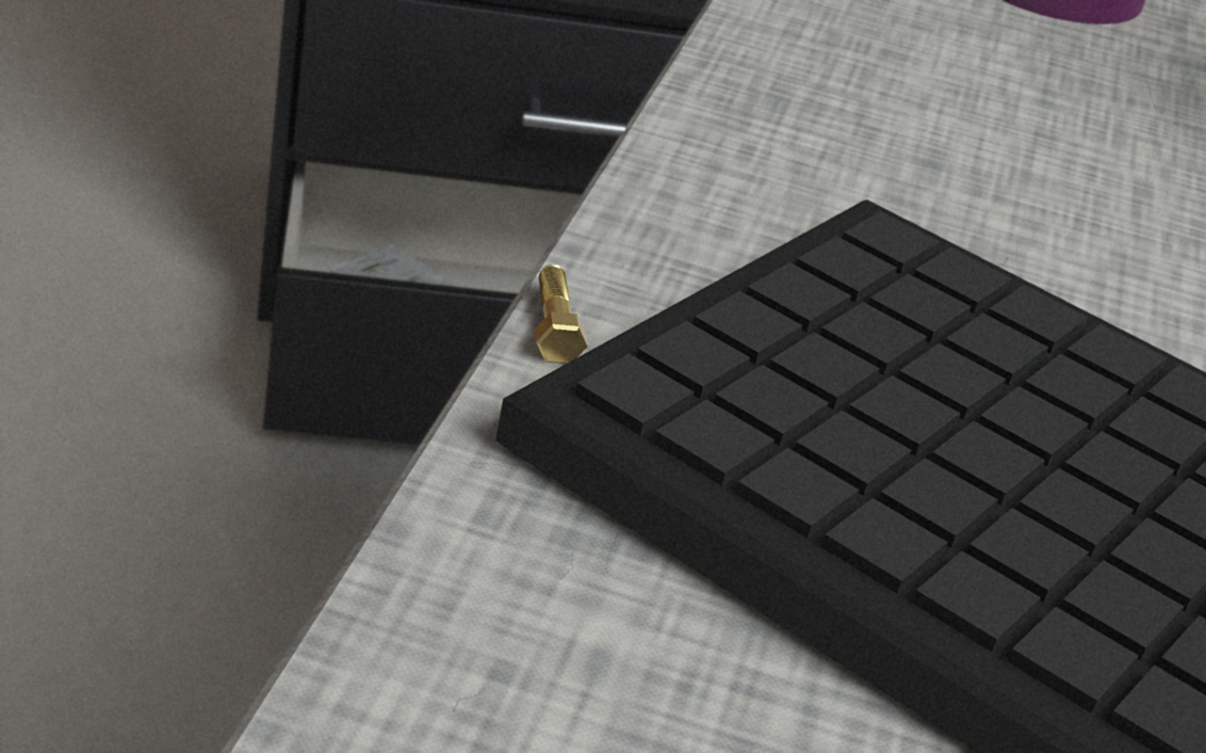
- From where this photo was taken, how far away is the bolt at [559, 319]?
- 0.390 m
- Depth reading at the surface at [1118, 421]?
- 0.381 m
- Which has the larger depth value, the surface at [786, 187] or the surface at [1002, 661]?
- the surface at [786, 187]
